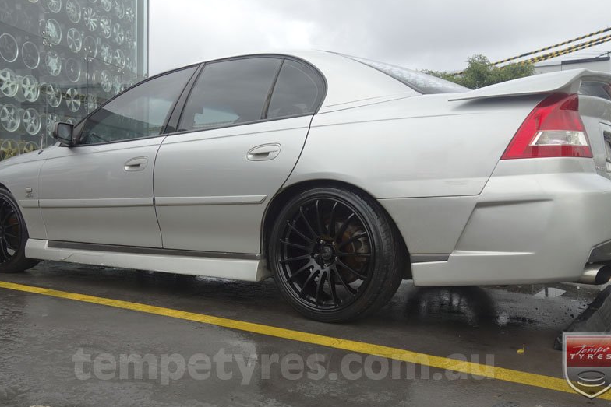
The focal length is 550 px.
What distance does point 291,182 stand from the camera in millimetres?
2873

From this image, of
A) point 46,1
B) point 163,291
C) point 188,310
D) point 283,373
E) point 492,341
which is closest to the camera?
point 283,373

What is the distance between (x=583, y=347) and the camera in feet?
6.17

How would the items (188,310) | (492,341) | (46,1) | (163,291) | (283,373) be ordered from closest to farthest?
(283,373), (492,341), (188,310), (163,291), (46,1)

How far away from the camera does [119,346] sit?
2496mm

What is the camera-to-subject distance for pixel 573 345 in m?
1.89

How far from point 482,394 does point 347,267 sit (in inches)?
37.4

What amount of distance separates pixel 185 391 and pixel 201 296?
1649mm

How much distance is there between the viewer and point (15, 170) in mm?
4308

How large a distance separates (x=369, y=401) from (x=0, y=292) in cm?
286

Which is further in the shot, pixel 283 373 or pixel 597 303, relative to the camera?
pixel 597 303

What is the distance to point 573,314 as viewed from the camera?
3.25m

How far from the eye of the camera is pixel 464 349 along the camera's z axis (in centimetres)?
252

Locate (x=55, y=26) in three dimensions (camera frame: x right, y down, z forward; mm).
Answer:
(-4860, -3442, 10778)

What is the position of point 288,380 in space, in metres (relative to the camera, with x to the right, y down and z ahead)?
(-0.06, 0.67, 2.08)

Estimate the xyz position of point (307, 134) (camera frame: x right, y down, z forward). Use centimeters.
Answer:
(1, -36, 289)

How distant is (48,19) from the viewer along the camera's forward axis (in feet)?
34.8

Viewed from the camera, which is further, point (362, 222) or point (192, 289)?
point (192, 289)

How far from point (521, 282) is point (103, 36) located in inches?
462

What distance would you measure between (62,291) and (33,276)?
2.49ft

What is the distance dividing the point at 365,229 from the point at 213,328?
920mm

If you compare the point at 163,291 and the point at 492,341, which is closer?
the point at 492,341

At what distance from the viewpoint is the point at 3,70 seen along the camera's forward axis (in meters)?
9.76
